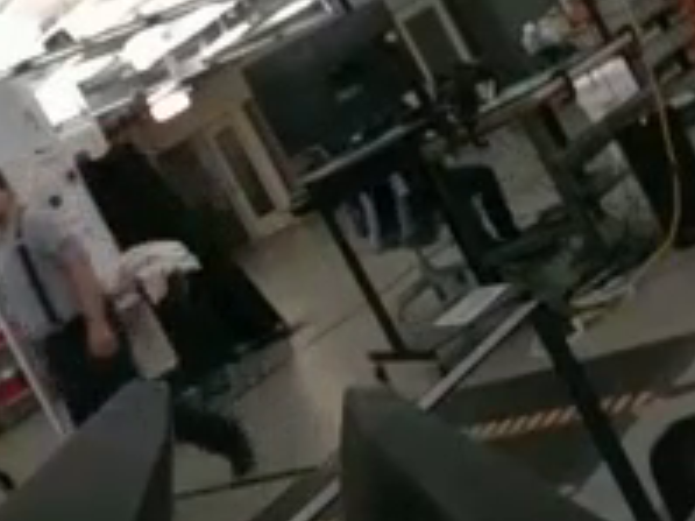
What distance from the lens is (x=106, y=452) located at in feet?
0.284

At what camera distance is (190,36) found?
16.490 feet

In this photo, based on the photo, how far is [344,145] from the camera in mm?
3849

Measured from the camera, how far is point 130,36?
4870 mm

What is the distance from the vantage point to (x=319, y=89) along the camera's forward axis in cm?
383.2

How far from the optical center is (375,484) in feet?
0.309

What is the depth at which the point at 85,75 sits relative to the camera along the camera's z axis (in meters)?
4.836
